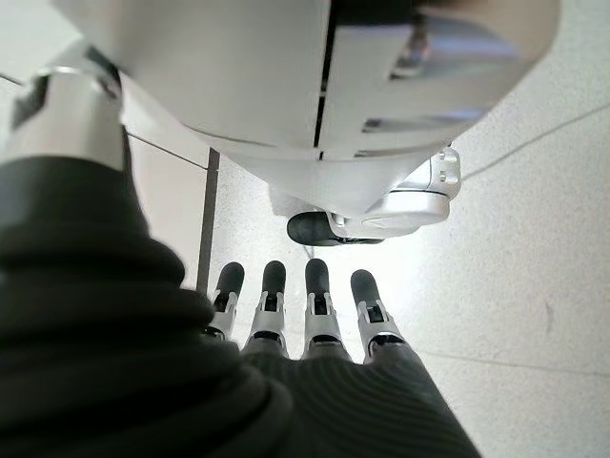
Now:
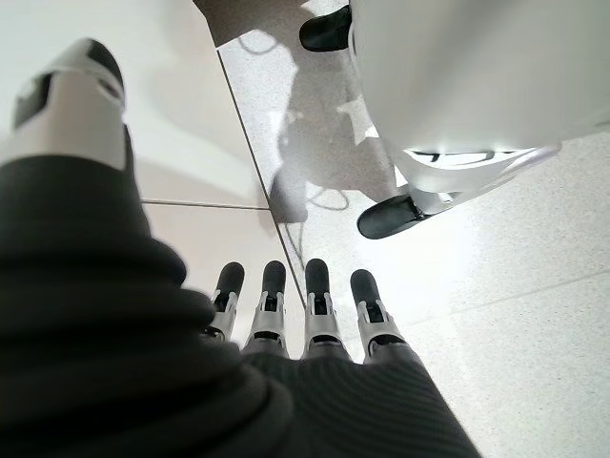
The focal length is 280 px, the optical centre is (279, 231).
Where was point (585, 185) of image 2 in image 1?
[487, 270]
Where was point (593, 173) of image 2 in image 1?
[499, 262]
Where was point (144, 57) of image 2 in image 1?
out of view
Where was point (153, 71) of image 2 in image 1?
out of view
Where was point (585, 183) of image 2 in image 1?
[488, 268]
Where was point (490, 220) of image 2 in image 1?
[394, 266]
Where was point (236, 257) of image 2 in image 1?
hidden
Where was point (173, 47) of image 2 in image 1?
out of view
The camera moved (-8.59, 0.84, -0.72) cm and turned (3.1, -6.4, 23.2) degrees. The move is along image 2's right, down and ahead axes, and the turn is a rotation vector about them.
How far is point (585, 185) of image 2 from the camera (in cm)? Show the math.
Match in image 1: (487, 270)
Lens distortion: too large to triangulate
Depth ≈ 41.9 cm
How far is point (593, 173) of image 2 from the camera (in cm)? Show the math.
Match in image 1: (499, 262)
Lens distortion: too large to triangulate
Depth ≈ 41.7 cm
